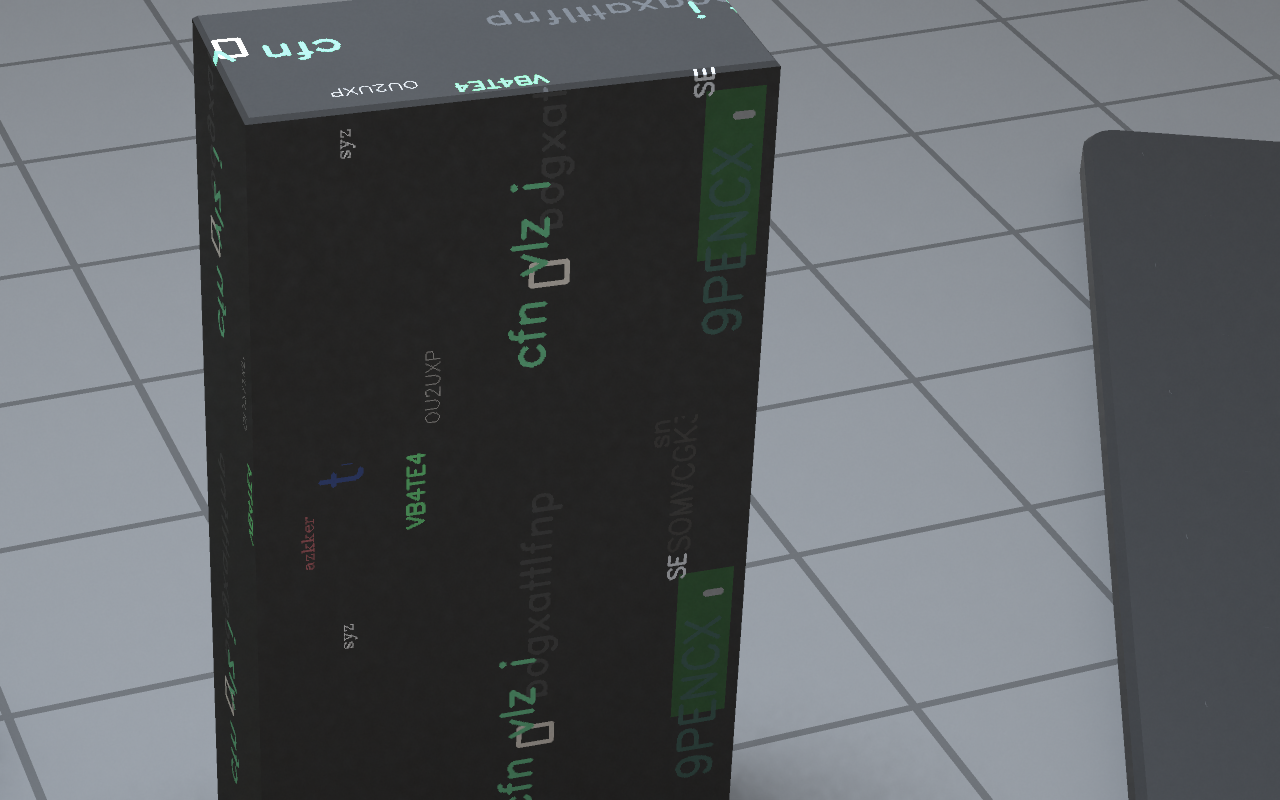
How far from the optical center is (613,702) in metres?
0.607

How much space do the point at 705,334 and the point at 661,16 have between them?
5.6cm

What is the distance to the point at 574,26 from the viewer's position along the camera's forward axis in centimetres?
55.5

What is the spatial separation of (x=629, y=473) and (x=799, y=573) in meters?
0.153

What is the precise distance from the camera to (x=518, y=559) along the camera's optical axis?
22.95 inches

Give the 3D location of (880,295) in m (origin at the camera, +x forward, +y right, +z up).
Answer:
(0.835, 0.061, 0.027)

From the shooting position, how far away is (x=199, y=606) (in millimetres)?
707

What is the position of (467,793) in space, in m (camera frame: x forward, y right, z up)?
(0.607, -0.032, -0.073)

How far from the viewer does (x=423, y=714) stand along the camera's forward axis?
59.4 cm

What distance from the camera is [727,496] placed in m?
0.591

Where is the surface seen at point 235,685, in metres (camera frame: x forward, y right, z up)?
(0.603, -0.074, -0.052)

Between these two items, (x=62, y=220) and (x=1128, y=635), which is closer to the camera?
(x=1128, y=635)

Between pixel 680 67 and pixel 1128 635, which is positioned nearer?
pixel 680 67

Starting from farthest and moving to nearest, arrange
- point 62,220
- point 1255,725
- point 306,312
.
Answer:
point 62,220 → point 1255,725 → point 306,312

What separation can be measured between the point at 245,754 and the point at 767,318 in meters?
0.258

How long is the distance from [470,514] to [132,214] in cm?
30.6

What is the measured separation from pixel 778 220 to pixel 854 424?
101 millimetres

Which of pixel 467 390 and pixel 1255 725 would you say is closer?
pixel 467 390

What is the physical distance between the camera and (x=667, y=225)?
1.826 feet

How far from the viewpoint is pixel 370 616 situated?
57.9 centimetres

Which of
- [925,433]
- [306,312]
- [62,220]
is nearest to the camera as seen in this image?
[306,312]

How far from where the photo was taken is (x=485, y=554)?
22.84 inches

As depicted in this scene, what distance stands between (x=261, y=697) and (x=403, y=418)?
6.0cm
